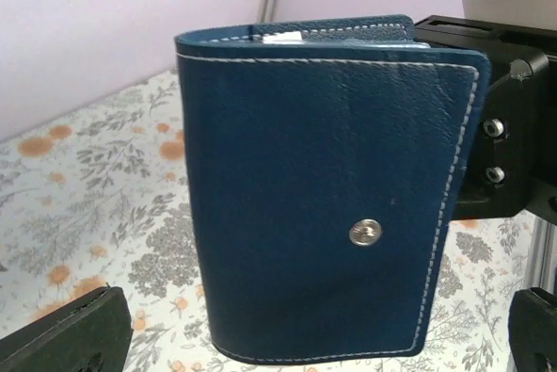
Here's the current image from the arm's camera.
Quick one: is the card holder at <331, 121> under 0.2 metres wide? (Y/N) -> Y
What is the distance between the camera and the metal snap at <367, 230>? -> 11.5 centimetres
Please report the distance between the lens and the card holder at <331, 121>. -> 9.9 centimetres
